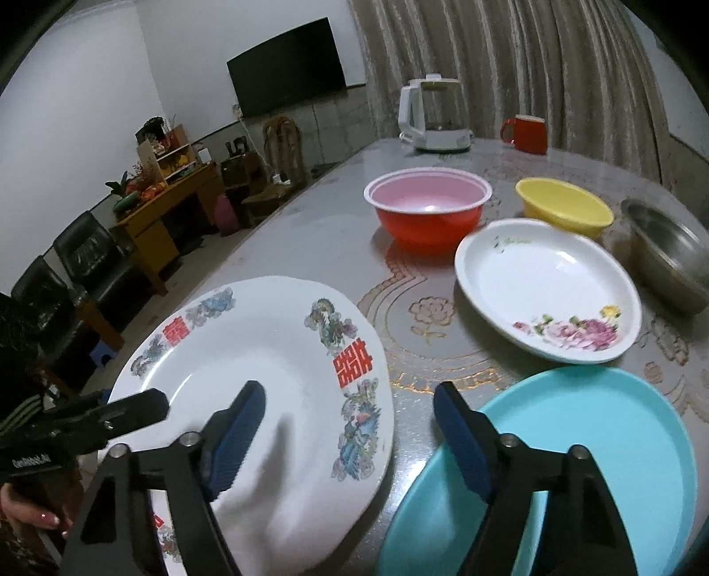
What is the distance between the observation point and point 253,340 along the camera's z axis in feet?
0.605

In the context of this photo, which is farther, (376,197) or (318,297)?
(376,197)

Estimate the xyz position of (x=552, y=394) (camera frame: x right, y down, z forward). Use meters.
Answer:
(0.115, 0.047, 0.116)

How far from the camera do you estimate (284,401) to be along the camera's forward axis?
0.150 m

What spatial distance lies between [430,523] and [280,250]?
290mm

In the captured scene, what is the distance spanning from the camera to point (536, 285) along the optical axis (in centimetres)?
17.8

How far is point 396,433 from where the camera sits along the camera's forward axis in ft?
0.435

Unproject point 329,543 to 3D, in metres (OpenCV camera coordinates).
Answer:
(-0.007, 0.082, 0.069)

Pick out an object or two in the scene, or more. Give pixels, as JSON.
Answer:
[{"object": "turquoise plate", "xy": [621, 443]}, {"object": "dragon-patterned plate", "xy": [270, 388]}]

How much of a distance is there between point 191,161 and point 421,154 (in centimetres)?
296.6

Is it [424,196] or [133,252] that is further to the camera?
[133,252]

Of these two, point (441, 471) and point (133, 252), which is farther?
point (133, 252)

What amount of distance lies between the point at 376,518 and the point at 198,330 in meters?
0.175

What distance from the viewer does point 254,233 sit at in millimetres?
353

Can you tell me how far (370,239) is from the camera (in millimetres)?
276

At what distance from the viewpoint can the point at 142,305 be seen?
197.3 centimetres

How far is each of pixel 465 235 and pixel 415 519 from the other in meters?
0.200

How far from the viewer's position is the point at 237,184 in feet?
7.399
